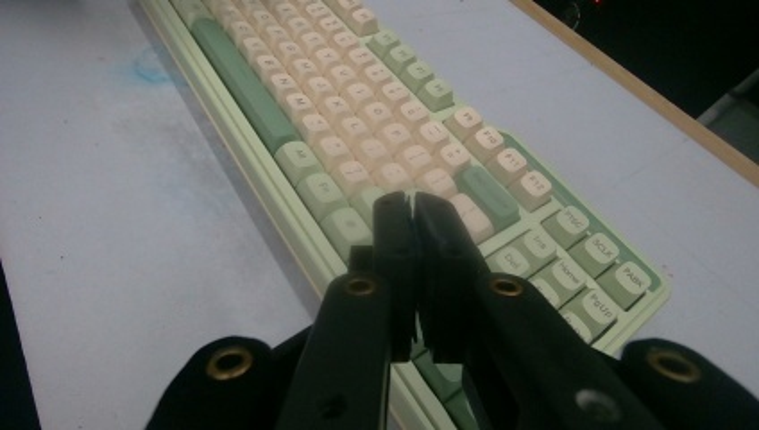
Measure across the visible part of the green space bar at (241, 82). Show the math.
True size ≈ 1.9 cm
Edge pixels: (229, 92), (255, 73)
Apparent size = sqrt((255 - 229)^2 + (92 - 73)^2) = 32 px
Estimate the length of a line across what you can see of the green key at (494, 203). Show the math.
True size ≈ 3.7 cm
Edge pixels: (464, 170), (513, 223)
Apparent size = sqrt((513 - 464)^2 + (223 - 170)^2) = 72 px
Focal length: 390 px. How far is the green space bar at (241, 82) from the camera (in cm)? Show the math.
Distance = focal length * true size / apparent size = 390 * 1.9 / 32 = 23.2 cm
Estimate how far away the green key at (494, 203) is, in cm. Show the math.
Distance = focal length * true size / apparent size = 390 * 3.7 / 72 = 20.0 cm
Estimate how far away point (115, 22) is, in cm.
26.6
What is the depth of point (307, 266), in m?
0.18
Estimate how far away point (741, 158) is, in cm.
38.9
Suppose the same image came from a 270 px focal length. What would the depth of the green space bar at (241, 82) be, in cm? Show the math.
Distance = focal length * true size / apparent size = 270 * 1.9 / 32 = 16.0 cm
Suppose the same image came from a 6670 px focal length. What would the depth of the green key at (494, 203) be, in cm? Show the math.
Distance = focal length * true size / apparent size = 6670 * 3.7 / 72 = 342.8 cm
